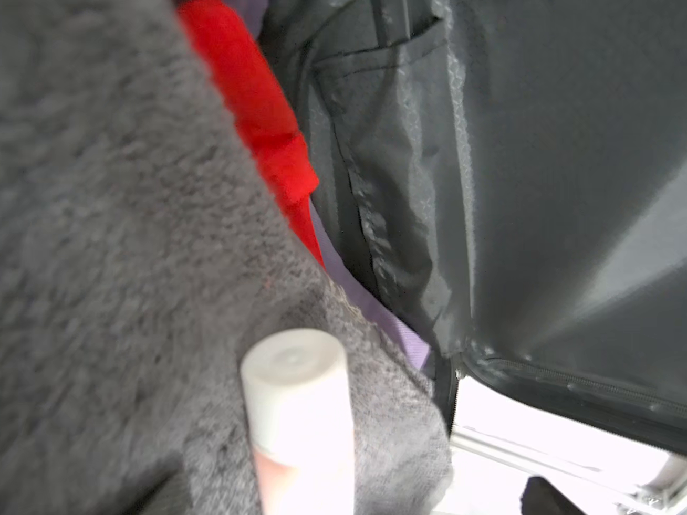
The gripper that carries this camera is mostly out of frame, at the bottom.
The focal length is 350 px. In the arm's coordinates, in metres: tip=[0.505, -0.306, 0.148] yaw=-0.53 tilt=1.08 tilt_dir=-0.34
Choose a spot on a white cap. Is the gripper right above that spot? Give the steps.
White cap: pixel (310, 433)
Going straight down, the gripper lands at: (281, 467)
Gap right in the image: about 0.006 m
Gap up in the image: about 0.009 m
Image right, in the arm's axes = (cos(yaw), sin(yaw)) = (cos(-0.53), sin(-0.53)) = (0.863, -0.506)
Image up, in the arm's axes = (-sin(yaw), cos(yaw)) = (0.506, 0.863)
Move = gap right * image right + gap up * image up = 0.006 * (0.863, -0.506) + 0.009 * (0.506, 0.863) = (0.010, 0.005) m
Goal = tip + move = (0.505, -0.306) + (0.010, 0.005) = (0.515, -0.301) m
Length of the move = sqrt(0.010^2 + 0.005^2) = 0.011 m
Lined up (within 0.02 m)? 0.011 < 0.02, so yes
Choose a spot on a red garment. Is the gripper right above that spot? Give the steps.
Red garment: pixel (244, 79)
Going straight down, the gripper lands at: (281, 467)
Gap right in the image: about 0.007 m, after correcting for the viewing angle (in raw pixels, the point is left of the landing spot)
Gap up in the image: about 0.098 m
Image right, in the arm's axes = (cos(yaw), sin(yaw)) = (cos(-0.53), sin(-0.53)) = (0.863, -0.506)
Image up, in the arm's axes = (-sin(yaw), cos(yaw)) = (0.506, 0.863)
Move = gap right * image right + gap up * image up = 0.007 * (0.863, -0.506) + 0.098 * (0.506, 0.863) = (0.056, 0.081) m
Goal = tip + move = (0.505, -0.306) + (0.056, 0.081) = (0.561, -0.225) m
Length of the move = sqrt(0.056^2 + 0.081^2) = 0.098 m
Lined up (within 0.02 m)? 0.098 >= 0.02, so no
